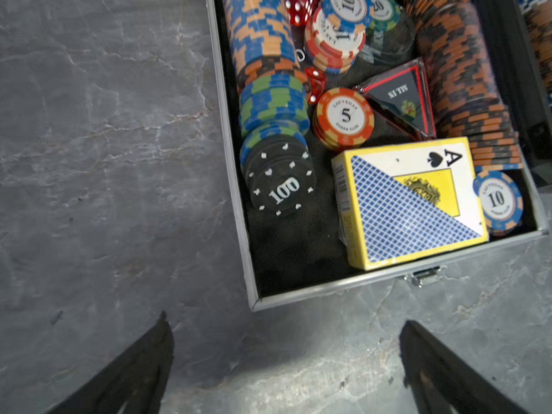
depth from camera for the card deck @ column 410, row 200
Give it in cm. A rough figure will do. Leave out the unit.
14
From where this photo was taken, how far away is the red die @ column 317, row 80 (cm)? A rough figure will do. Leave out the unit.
15
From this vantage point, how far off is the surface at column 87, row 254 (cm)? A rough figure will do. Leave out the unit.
13
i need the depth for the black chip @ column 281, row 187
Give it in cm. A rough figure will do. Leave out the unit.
13
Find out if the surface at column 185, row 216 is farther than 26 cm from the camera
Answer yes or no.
no
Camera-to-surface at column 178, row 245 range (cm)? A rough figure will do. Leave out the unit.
14
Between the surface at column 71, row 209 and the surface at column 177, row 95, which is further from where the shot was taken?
surface at column 177, row 95
